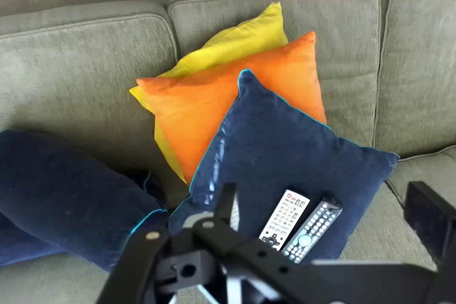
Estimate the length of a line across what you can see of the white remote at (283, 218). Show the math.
Real size ~ 5.1 cm
Edges: (273, 212), (294, 225)
Size in the image = sqrt((294 - 273)**2 + (225 - 212)**2) = 25 px
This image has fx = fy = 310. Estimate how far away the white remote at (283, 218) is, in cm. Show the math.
Distance = focal length * real size / size in the image = 310 * 5.1 / 25 = 63.2 cm
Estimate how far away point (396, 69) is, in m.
0.946
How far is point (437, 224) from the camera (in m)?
0.131
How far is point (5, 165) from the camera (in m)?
0.622
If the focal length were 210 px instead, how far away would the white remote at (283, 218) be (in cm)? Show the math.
Distance = focal length * real size / size in the image = 210 * 5.1 / 25 = 42.8 cm
